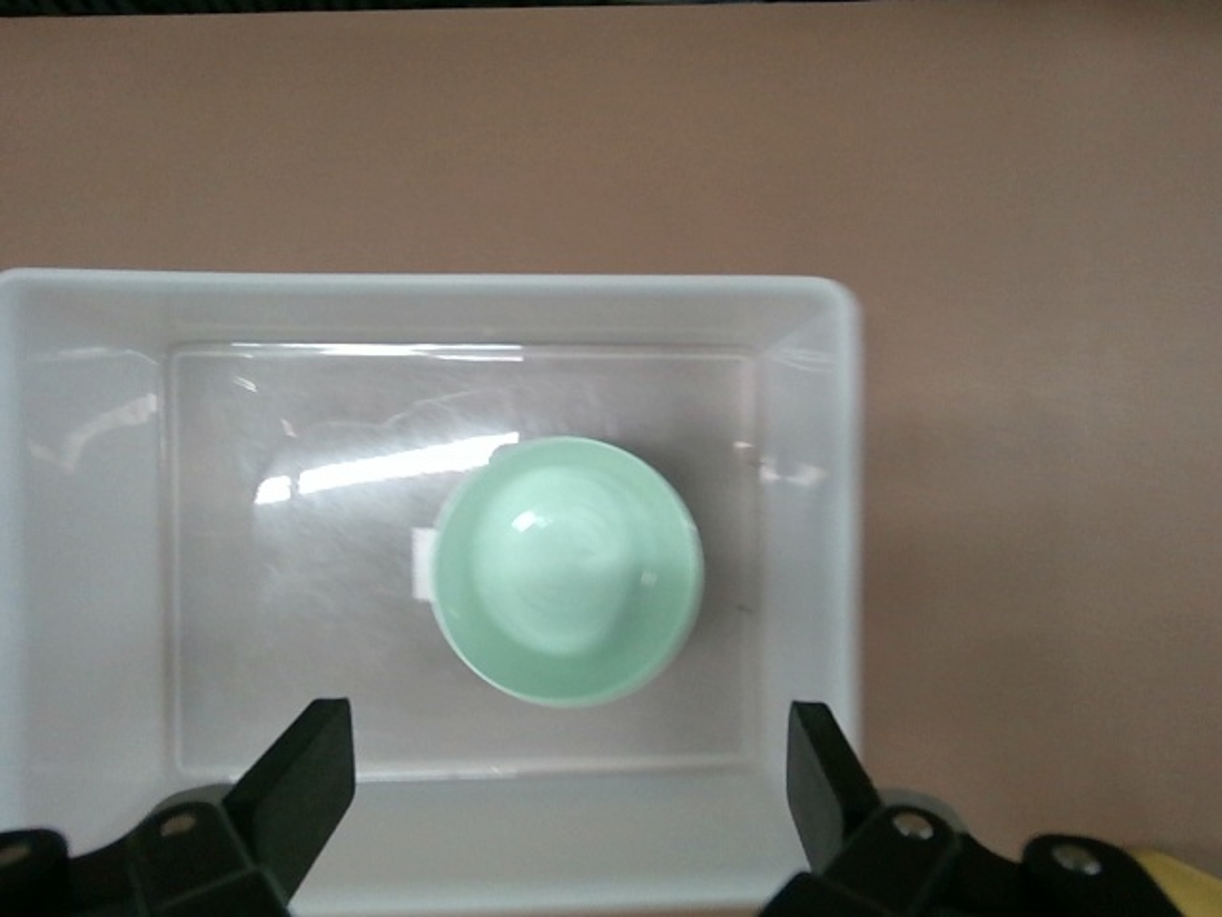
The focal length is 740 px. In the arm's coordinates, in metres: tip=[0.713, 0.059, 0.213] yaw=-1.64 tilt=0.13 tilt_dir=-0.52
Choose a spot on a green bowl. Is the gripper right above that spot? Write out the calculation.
Green bowl: at (568, 570)
Spot straight below the gripper: (574, 602)
Gap right in the picture ≈ -0.003 m
Gap up in the picture ≈ 0.017 m
Picture right, in the arm's axes = (cos(yaw), sin(yaw)) = (cos(-1.64), sin(-1.64)) = (-0.069, -0.998)
Picture up, in the arm's axes = (-sin(yaw), cos(yaw)) = (0.998, -0.069)
Move = gap right * picture right + gap up * picture up = -0.003 * (-0.069, -0.998) + 0.017 * (0.998, -0.069) = (0.017, 0.002) m
Target = tip + move = (0.713, 0.059) + (0.017, 0.002) = (0.730, 0.061) m
Length of the move = sqrt(0.017^2 + 0.002^2) = 0.017 m
Lined up (within 0.02 m)? 0.017 < 0.02, so yes
